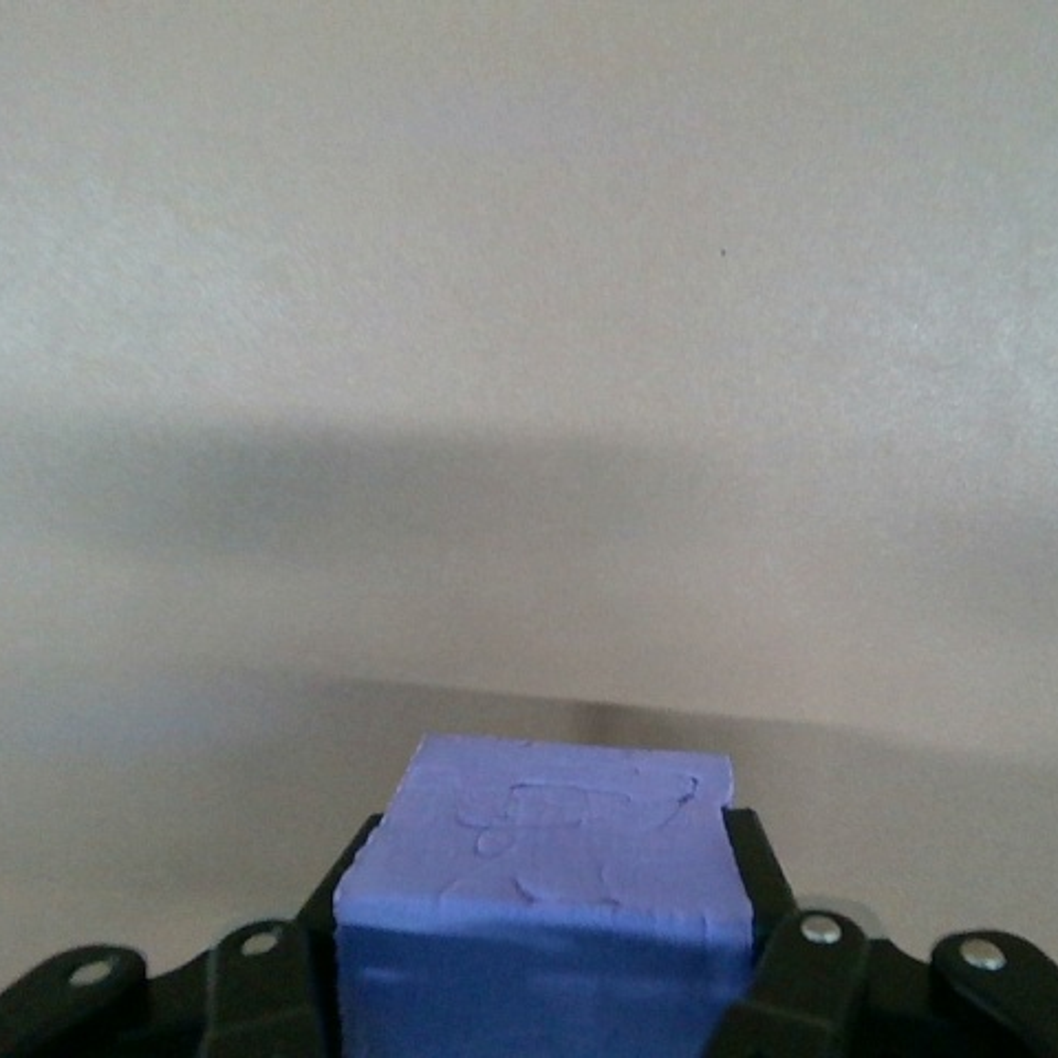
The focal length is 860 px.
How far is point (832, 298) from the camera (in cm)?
19.9
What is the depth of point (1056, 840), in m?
0.214
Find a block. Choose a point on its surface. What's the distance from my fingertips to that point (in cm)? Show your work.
Where the fingertips would meet: at (564, 843), depth ≈ 16.4 cm
Block: at (538, 818), depth ≈ 13.5 cm
Forward = object depth - fingertip depth = 13.5 - 16.4 = -2.9 cm
Right of the fingertips ≈ -0.2 cm
Down from the fingertips ≈ -1.4 cm
Total distance = sqrt(forward^2 + right^2 + down^2) = sqrt((-2.9)^2 + (-0.2)^2 + (-1.4)^2) = 3.2 cm
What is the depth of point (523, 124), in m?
0.199
